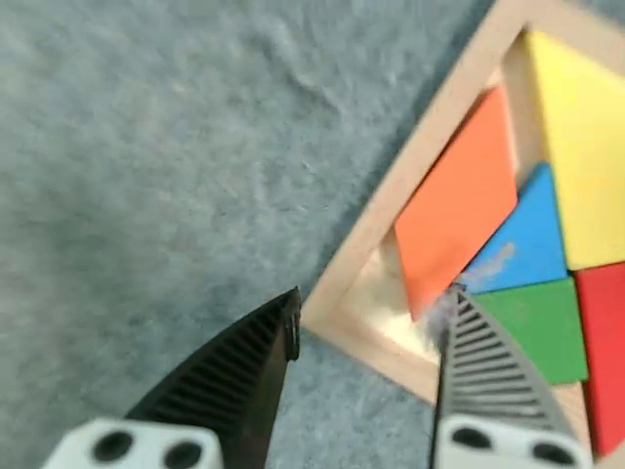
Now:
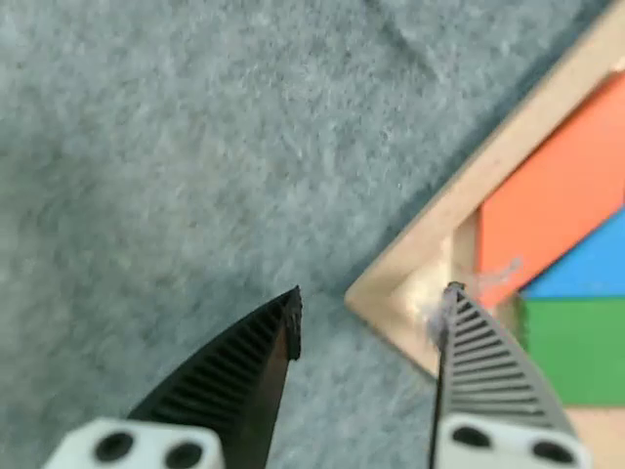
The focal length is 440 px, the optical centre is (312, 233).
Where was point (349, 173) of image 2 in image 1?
[281, 204]
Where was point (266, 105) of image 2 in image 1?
[199, 155]
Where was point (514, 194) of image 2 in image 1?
[421, 206]
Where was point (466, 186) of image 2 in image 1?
[378, 204]
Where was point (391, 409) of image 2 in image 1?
[359, 412]
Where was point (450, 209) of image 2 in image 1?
[369, 226]
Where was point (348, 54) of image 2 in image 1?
[260, 104]
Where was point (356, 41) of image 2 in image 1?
[266, 90]
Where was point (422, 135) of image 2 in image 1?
[337, 162]
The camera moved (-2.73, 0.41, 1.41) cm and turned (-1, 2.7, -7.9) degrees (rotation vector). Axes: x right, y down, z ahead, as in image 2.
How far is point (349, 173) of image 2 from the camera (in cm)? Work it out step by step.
Match in image 1: (281, 204)
Lens distortion: small
Corrected for the turn = (281, 204) rotated by (1, -2.7, 7.9) degrees = (265, 191)
Parallax in x = 265 - 349 = -84 px
Pixels from centre = 265 - 312 = -47 px
Depth = (focal length * move right - pixels from centre * move ahead) / parallax = (440 * (-2.73) - (-47) * 1.41) / (-84) = (-1201.2 - (-66.27)) / (-84) = -1134.93 / (-84) = 13.5 cm
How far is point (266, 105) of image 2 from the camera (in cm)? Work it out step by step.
Match in image 1: (199, 155)
Lens distortion: small
Corrected for the turn = (199, 155) rotated by (1, -2.7, 7.9) degrees = (189, 130)
Parallax in x = 189 - 266 = -77 px
Pixels from centre = 189 - 312 = -123 px
Depth = (focal length * move right - pixels from centre * move ahead) / parallax = (440 * (-2.73) - (-123) * 1.41) / (-77) = (-1201.2 - (-173.43)) / (-77) = -1027.77 / (-77) = 13.3 cm
